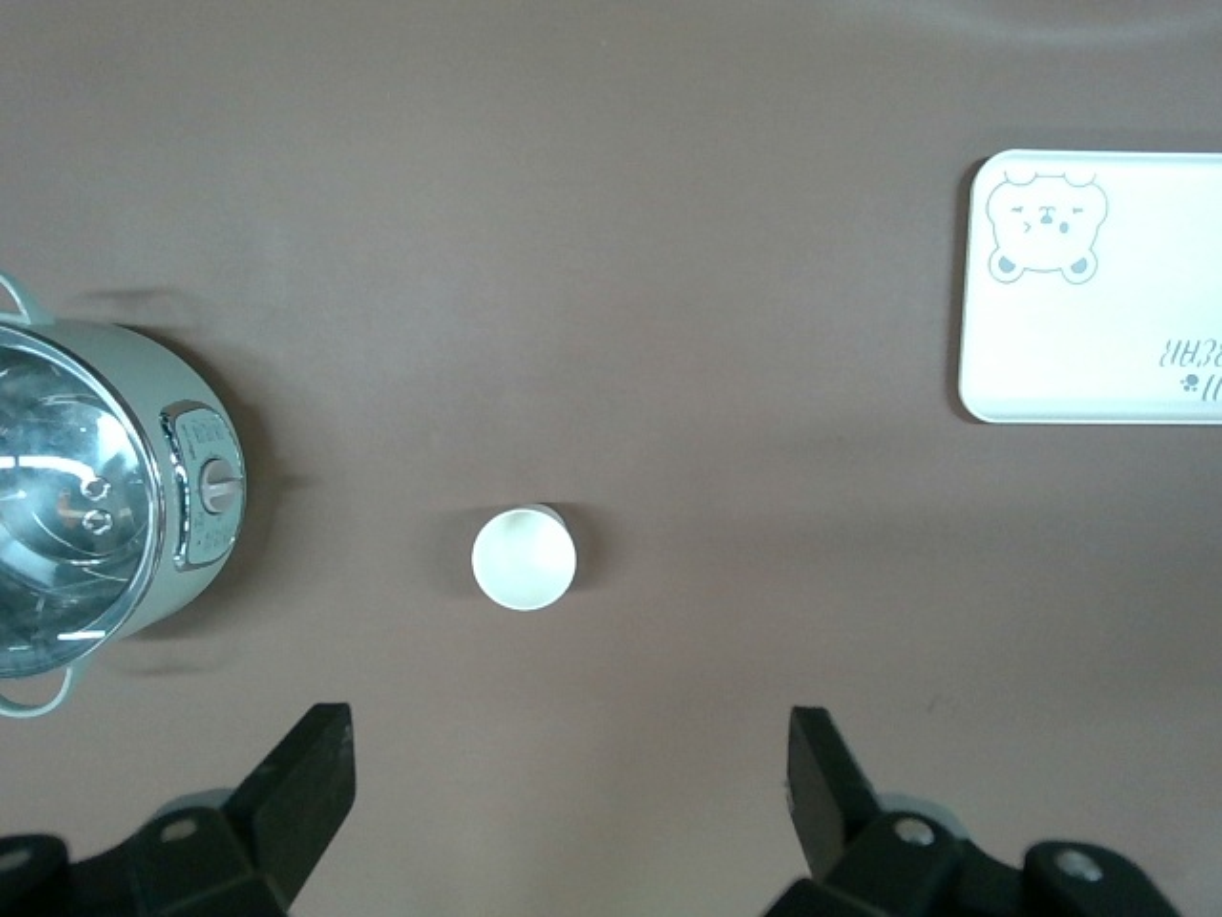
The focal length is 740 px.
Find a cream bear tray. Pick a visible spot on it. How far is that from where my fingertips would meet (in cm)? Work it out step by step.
Where the fingertips would meet: at (570, 746), depth ≈ 16.4 cm
Cream bear tray: at (1093, 287), depth ≈ 61.9 cm
Forward = object depth − fingertip depth = 61.9 − 16.4 = 45.5 cm
Right of the fingertips ≈ 41.2 cm
Down from the fingertips ≈ -21.3 cm
Straight-line distance = √(forward² + right² + down²) = √(45.5² + 41.2² + (-21.3)²) = 65.0 cm
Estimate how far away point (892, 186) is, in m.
0.605
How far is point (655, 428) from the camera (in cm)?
62.4
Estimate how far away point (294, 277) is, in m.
0.599
